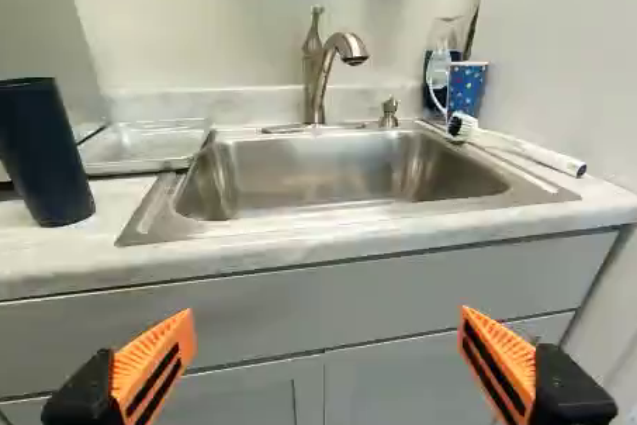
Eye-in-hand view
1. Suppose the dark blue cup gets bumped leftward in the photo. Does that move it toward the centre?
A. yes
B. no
B.
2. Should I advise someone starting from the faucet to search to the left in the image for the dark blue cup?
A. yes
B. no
A.
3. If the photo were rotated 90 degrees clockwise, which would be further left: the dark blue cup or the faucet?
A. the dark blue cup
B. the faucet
A.
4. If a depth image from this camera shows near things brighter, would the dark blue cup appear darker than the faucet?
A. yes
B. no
B.
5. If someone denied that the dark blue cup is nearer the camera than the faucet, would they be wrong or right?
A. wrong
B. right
A.
